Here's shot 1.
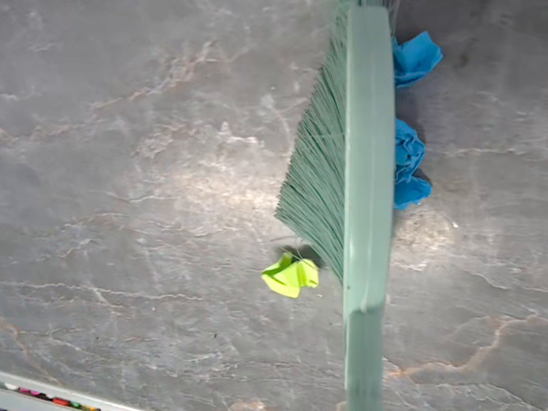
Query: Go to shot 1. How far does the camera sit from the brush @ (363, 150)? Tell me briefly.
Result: Around 0.095 m.
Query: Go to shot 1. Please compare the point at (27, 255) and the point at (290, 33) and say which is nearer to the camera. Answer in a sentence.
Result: The point at (290, 33) is closer.
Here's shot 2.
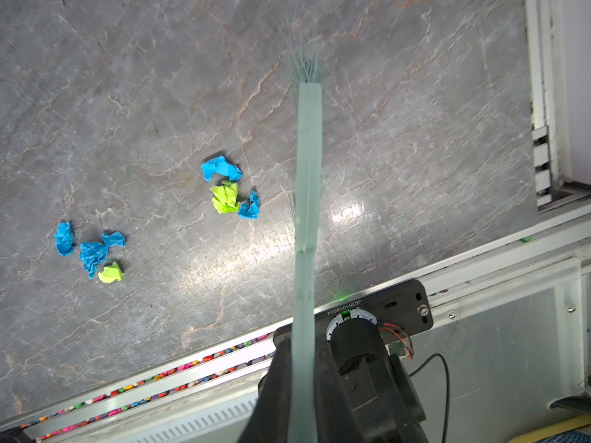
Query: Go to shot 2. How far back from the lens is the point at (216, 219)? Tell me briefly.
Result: Depth: 0.274 m.
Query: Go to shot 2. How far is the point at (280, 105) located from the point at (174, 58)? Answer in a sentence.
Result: It comes to 0.102 m.
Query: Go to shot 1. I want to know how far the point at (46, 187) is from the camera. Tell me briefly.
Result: About 0.270 m from the camera.
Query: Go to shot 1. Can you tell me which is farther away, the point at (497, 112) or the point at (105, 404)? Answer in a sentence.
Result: The point at (105, 404) is further.
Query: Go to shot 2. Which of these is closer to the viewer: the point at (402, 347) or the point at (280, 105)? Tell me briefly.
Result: Going with the point at (280, 105).
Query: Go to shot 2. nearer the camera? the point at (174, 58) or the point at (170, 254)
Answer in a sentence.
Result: That's the point at (174, 58).
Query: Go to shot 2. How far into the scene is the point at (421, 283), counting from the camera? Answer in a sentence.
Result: It's roughly 0.301 m from the lens.
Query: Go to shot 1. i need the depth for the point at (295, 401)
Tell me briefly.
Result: Roughly 0.271 m.
